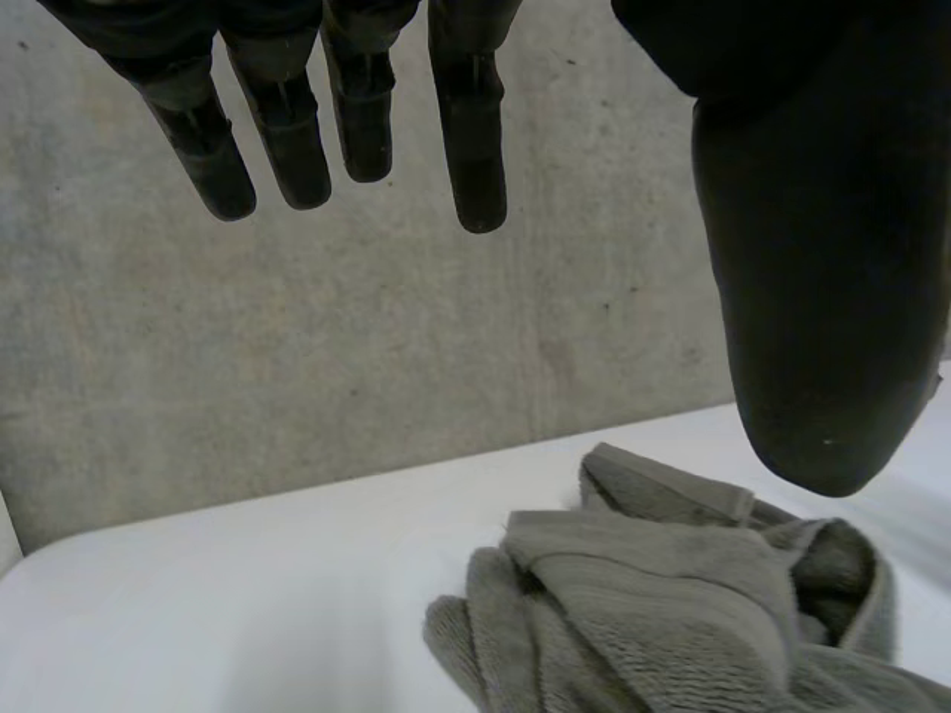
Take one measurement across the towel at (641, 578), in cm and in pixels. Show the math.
Physical size: about 24.3 cm
Opposite edges: (467, 578), (892, 578)
Size in pixels = 892 - 467 = 425 px
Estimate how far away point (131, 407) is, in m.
0.592
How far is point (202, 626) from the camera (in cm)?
45.8
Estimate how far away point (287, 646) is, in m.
0.432
